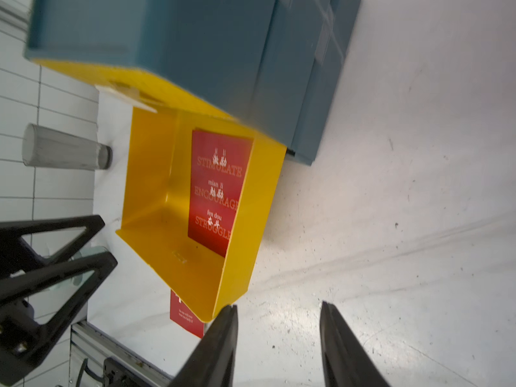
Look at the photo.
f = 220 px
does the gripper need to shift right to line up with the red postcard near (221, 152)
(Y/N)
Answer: N
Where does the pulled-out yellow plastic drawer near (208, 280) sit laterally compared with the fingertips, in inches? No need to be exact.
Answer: 3 in to the left
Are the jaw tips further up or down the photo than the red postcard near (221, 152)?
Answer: down
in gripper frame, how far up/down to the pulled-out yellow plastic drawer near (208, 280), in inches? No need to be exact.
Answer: 4 in down
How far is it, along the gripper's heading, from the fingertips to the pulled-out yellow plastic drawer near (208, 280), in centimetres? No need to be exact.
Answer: 12 cm
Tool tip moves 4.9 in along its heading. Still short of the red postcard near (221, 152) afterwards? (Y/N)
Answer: Y
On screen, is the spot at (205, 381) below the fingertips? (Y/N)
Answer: Y
